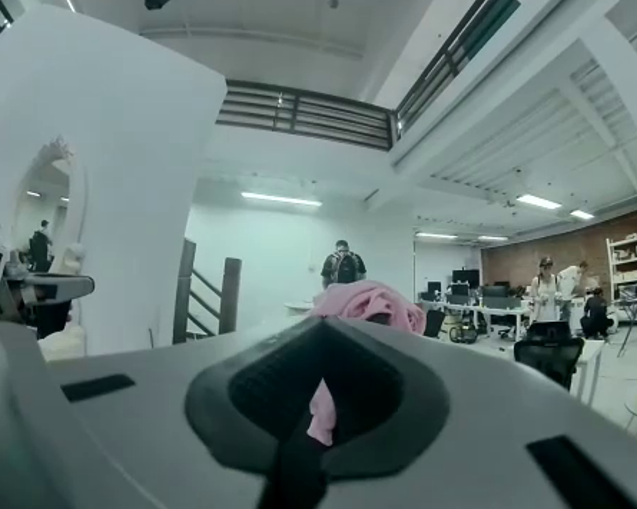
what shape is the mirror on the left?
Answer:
oval, with an ornate frame
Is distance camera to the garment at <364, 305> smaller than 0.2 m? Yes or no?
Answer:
No
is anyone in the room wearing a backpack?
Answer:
yes, a person near the back wall has a dark backpack on.
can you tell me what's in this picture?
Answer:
a gripper's view of crumpled pink fabric, with a white-walled open office behind it where a few people are around desks and monitors under an upper level with railings.
